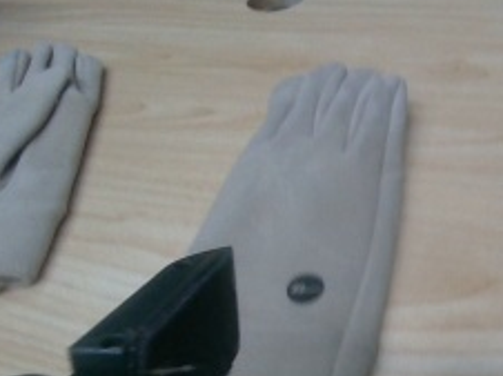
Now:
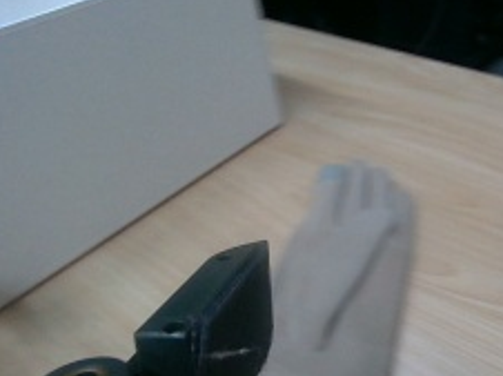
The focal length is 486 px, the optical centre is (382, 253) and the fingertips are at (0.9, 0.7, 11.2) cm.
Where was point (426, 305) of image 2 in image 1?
[115, 137]
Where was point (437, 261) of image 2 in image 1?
[129, 104]
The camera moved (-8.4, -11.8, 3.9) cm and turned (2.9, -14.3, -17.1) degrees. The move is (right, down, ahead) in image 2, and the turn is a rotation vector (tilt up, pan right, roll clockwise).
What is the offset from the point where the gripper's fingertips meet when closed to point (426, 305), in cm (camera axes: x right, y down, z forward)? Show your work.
Match in image 1: (115, 137)
Lens distortion: small
Corrected for the turn = (115, 137) rotated by (-2.9, 14.3, 17.1) degrees = (294, 122)
Disparity in y = 122 − 305 = -183 px
Pixels from centre = 122 − 253 = -131 px
Depth = (focal length × move down − pixels from centre × move ahead) ÷ disparity = (486 × (-11.8) − (-131) × 3.9) ÷ (-183) = (-5734.8 − (-510.9)) ÷ (-183) = -5223.9 ÷ (-183) = 28.5 cm
Right of the camera = (x − centre x) × depth ÷ focal length = (426 − 382) × 28.5 ÷ 486 = 2.6 cm
Down from the camera = (y − centre y) × depth ÷ focal length = (305 − 253) × 28.5 ÷ 486 = 3.0 cm
Offset = (right, down, depth) − fingertips = (2.6, 3.0, 28.5) − (0.9, 0.7, 11.2) = (1.7, 2.3, 17.3) cm
If I closed now, would that point be between the fingertips? no
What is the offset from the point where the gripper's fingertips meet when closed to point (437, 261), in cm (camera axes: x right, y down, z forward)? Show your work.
Match in image 1: (129, 104)
Lens distortion: small
Corrected for the turn = (129, 104) rotated by (-2.9, 14.3, 17.1) degrees = (314, 97)
Disparity in y = 97 − 261 = -164 px
Pixels from centre = 97 − 253 = -156 px
Depth = (focal length × move down − pixels from centre × move ahead) ÷ disparity = (486 × (-11.8) − (-156) × 3.9) ÷ (-164) = (-5734.8 − (-608.4)) ÷ (-164) = -5126.4 ÷ (-164) = 31.3 cm
Right of the camera = (x − centre x) × depth ÷ focal length = (437 − 382) × 31.3 ÷ 486 = 3.5 cm
Down from the camera = (y − centre y) × depth ÷ focal length = (261 − 253) × 31.3 ÷ 486 = 0.5 cm
Offset = (right, down, depth) − fingertips = (3.5, 0.5, 31.3) − (0.9, 0.7, 11.2) = (2.6, -0.2, 20.1) cm
If I closed now, would that point be between the fingertips? no
